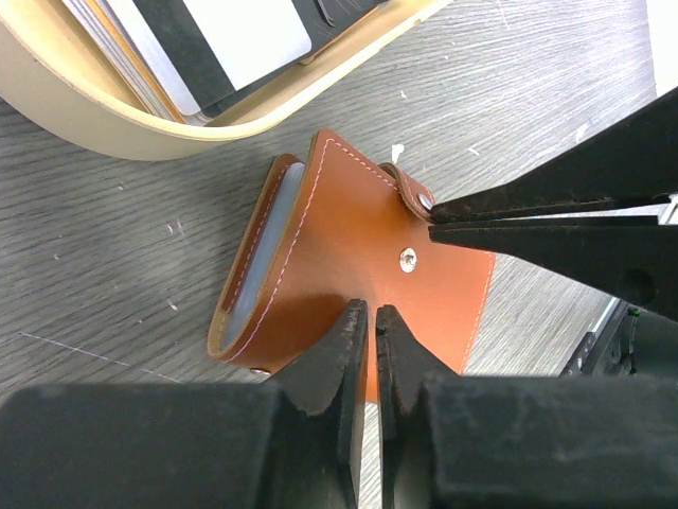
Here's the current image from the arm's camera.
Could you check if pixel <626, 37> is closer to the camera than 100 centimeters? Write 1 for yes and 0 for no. 1
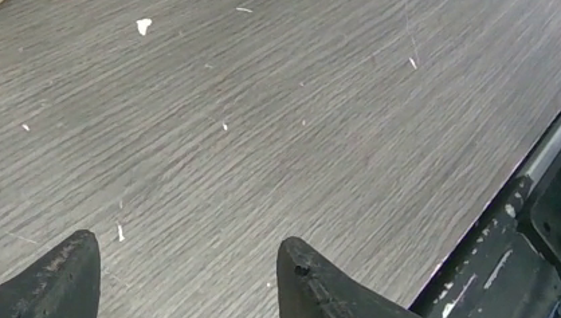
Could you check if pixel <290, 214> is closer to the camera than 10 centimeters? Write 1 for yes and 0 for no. 0
